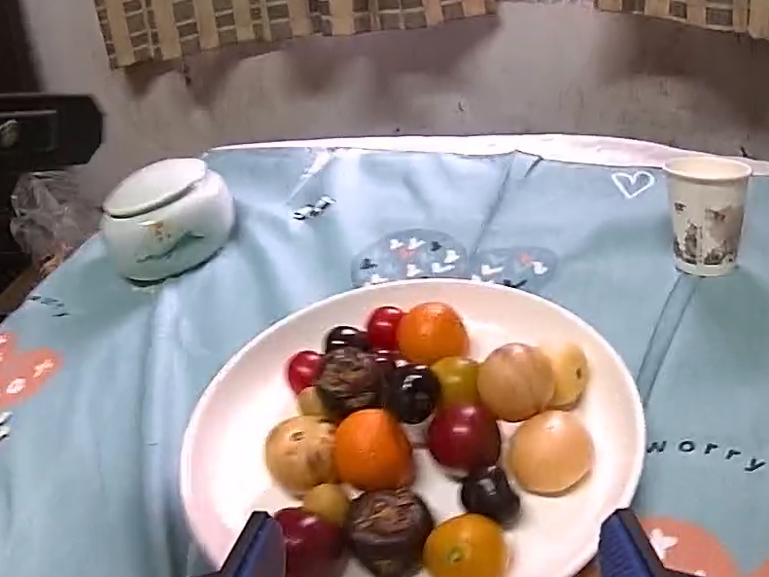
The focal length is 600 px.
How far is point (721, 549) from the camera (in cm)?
26.6
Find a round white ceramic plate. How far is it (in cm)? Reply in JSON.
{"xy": [223, 482], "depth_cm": 31.8}
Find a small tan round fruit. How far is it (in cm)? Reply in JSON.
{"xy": [547, 451], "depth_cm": 29.4}
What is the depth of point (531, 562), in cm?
27.2
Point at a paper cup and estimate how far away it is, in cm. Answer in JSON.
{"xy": [709, 188], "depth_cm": 38.9}
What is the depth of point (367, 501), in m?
0.279
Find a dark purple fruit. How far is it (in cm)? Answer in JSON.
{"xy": [488, 495], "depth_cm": 28.1}
